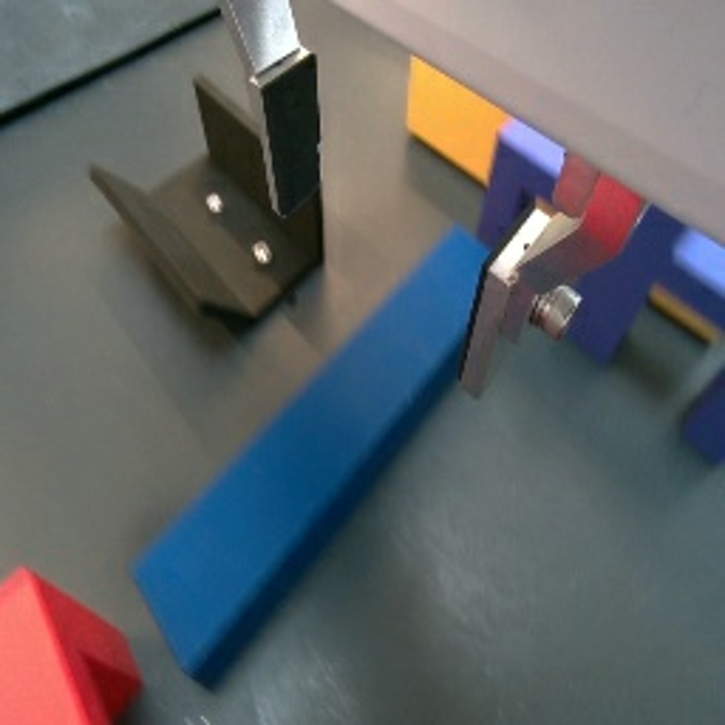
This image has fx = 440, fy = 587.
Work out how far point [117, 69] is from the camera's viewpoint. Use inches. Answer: 15.3 in
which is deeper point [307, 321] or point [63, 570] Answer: point [307, 321]
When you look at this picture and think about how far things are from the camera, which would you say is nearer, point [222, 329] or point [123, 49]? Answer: point [222, 329]
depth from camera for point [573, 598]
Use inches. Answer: 7.5 in
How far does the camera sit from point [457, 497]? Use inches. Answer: 8.3 in
